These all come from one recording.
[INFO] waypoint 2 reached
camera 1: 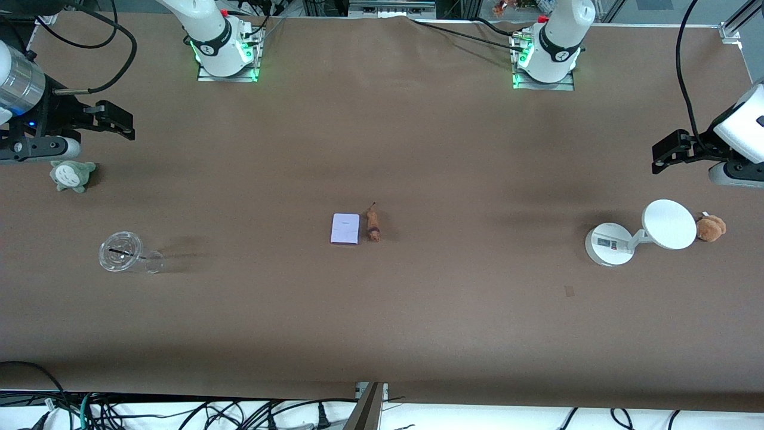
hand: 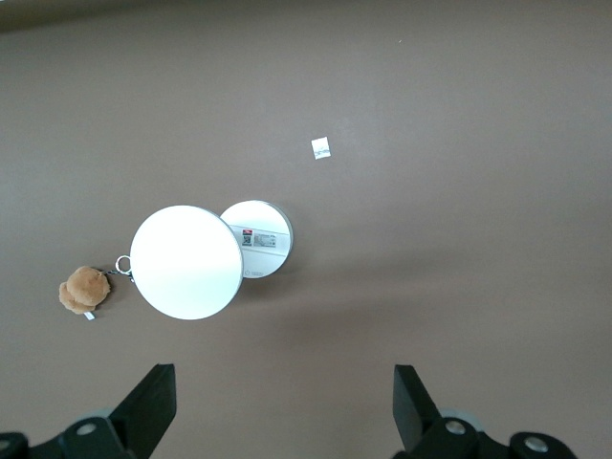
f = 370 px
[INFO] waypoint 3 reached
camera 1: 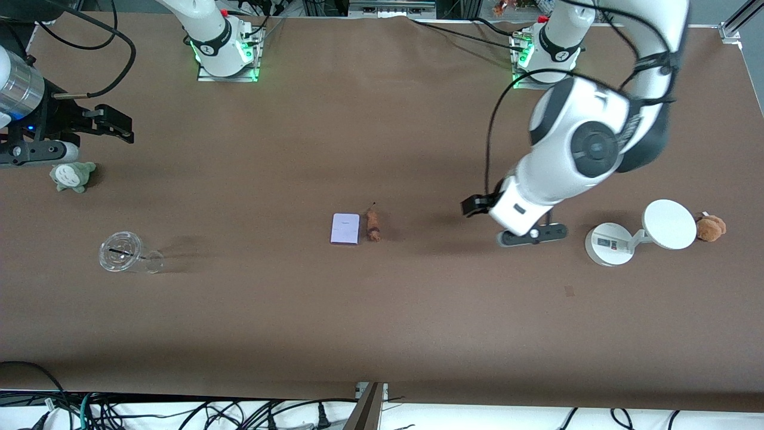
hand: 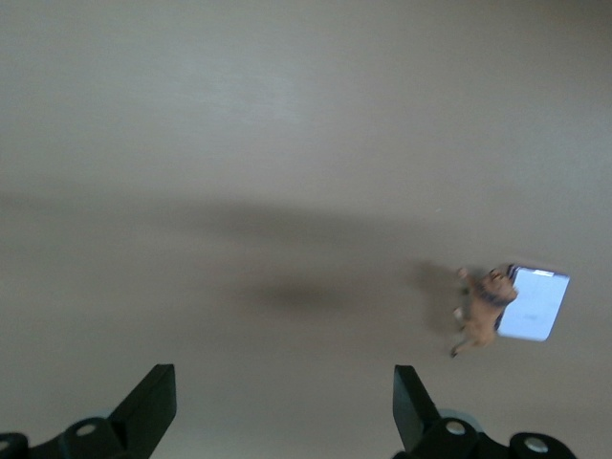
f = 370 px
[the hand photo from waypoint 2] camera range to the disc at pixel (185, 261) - 36.9 centimeters
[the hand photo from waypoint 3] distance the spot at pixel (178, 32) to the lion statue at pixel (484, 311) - 41.9 centimeters
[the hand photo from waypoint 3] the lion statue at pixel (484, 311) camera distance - 39.7 centimeters
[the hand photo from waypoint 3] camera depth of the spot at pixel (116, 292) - 39.7 centimeters
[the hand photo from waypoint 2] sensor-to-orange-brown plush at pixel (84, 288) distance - 57.7 centimeters
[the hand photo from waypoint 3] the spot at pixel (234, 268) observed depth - 40.6 centimeters
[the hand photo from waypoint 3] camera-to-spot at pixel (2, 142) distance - 35.2 centimeters
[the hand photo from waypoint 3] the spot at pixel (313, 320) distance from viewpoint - 43.1 centimeters
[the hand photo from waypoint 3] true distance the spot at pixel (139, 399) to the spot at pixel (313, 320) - 31.9 centimeters
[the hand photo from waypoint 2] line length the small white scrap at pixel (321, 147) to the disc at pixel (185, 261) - 29.2 centimeters
